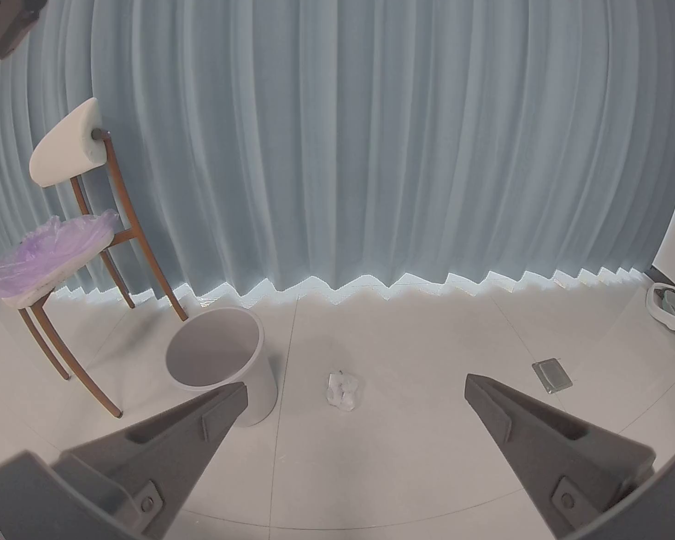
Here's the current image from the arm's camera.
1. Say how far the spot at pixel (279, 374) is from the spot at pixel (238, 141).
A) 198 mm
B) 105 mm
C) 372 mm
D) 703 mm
D) 703 mm
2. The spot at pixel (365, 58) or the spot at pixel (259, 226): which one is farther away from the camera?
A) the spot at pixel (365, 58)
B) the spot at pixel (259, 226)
B) the spot at pixel (259, 226)
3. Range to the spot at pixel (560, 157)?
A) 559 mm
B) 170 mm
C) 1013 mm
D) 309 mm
A) 559 mm
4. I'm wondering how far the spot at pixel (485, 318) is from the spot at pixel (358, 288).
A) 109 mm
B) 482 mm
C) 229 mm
B) 482 mm
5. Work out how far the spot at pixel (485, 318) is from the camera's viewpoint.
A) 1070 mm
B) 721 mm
B) 721 mm
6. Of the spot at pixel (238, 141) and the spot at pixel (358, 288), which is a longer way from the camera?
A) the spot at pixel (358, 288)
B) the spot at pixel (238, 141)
A) the spot at pixel (358, 288)
